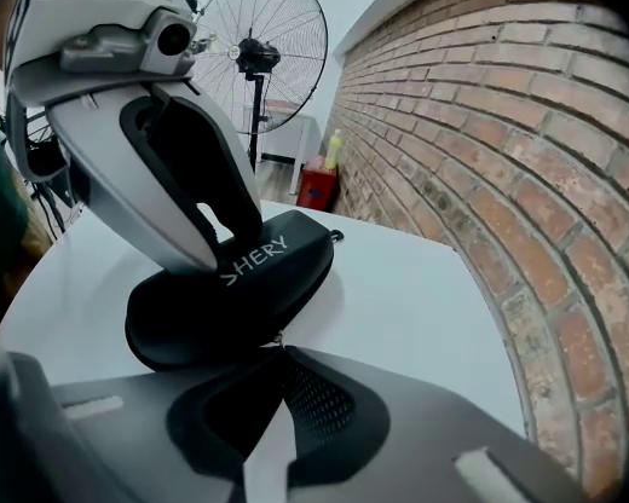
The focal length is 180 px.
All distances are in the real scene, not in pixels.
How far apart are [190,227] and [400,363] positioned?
0.180 metres

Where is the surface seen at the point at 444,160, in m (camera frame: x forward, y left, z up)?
(0.364, -0.303, 0.208)

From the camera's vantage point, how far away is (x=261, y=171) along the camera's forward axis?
2.093 metres

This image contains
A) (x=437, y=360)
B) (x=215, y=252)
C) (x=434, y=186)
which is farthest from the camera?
(x=434, y=186)

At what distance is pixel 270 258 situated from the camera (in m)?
0.102

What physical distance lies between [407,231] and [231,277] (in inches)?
19.05

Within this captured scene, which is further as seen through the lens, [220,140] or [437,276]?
[437,276]

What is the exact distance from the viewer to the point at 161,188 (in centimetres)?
5.4

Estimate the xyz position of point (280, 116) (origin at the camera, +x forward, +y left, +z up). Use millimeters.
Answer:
(1289, 246, 1099)

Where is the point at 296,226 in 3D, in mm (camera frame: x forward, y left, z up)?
(132, 13, 18)

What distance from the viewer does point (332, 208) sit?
1176 mm

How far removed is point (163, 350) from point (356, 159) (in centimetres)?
103.5

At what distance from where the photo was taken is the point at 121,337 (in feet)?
0.267

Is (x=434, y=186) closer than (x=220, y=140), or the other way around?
(x=220, y=140)

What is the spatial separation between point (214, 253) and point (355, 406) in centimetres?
7.9

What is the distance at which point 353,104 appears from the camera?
1060mm

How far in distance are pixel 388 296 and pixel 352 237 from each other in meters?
0.089

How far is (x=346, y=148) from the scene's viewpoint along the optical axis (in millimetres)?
1087

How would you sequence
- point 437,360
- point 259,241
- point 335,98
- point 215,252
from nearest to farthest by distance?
point 215,252 → point 259,241 → point 437,360 → point 335,98

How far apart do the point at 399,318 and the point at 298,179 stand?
1.752 metres

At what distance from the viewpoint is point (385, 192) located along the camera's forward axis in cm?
60.1

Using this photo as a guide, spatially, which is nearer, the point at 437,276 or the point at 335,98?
the point at 437,276

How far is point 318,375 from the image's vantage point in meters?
0.069
